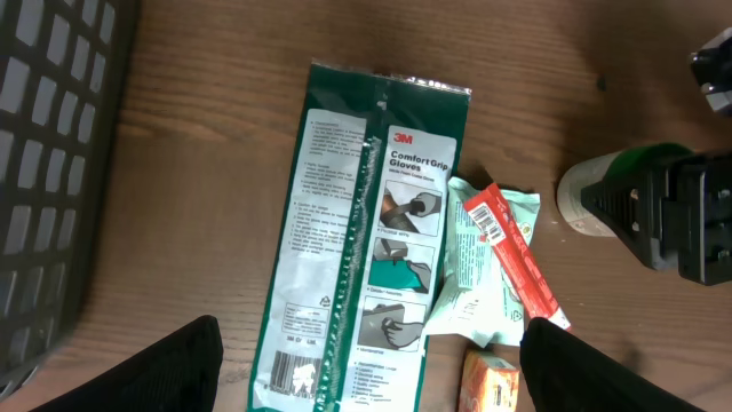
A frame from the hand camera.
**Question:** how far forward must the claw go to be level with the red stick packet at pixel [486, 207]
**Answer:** 18.5 centimeters

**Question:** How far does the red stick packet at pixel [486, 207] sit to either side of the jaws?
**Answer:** 9.0 centimeters right

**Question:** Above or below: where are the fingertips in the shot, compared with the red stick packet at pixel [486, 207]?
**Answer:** below

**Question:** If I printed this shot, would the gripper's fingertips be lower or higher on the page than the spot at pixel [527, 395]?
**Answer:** higher

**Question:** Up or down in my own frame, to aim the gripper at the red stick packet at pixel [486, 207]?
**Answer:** down

